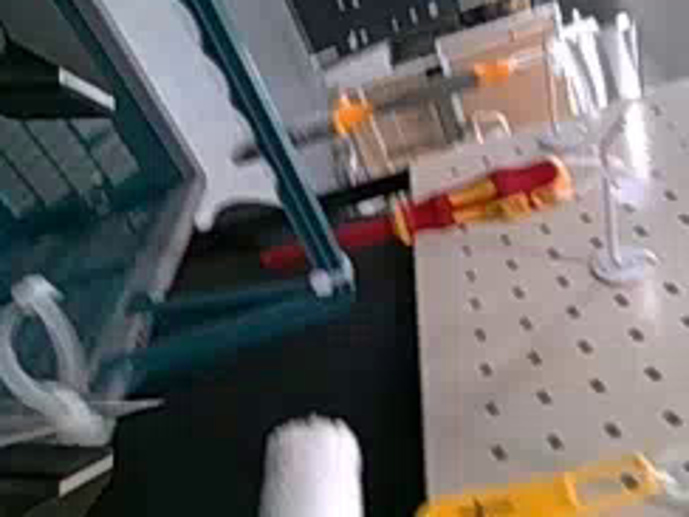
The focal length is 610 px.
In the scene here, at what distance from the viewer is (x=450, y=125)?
4.371 meters

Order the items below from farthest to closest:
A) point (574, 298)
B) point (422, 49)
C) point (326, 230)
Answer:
point (422, 49), point (574, 298), point (326, 230)

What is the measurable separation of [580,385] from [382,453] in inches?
4.63

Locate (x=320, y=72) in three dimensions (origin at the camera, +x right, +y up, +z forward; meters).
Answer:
(-0.163, 1.328, 4.433)

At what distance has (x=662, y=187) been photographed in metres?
0.414

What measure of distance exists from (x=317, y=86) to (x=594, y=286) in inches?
161.85

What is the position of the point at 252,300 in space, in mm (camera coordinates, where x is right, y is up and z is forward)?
(-41, -20, 282)

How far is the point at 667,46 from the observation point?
4.262 meters

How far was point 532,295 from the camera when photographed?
1.259 ft

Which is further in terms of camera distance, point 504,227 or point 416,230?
point 504,227

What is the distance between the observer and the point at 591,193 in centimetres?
43.8

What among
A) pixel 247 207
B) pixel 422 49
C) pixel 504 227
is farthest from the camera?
pixel 422 49

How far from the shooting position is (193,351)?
28.1 centimetres

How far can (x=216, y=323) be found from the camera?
28.6 centimetres

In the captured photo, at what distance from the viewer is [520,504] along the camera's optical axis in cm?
22.9

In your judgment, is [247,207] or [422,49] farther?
[422,49]

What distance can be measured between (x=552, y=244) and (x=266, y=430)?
0.229m

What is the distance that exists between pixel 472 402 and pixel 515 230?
153mm

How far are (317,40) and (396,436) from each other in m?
4.276

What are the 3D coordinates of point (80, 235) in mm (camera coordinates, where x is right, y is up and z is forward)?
(-168, 14, 402)

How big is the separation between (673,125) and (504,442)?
306 millimetres

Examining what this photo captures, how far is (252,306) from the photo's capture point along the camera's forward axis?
28.2cm
